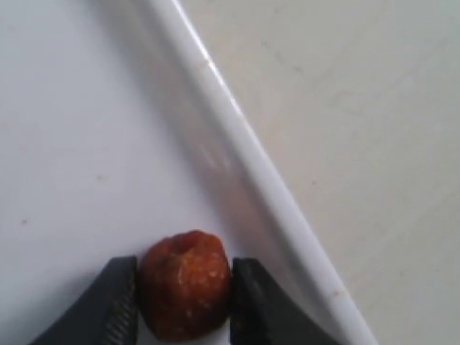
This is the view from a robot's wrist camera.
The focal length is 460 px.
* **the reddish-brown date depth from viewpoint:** 10.2 centimeters
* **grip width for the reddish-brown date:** 2.2 centimeters
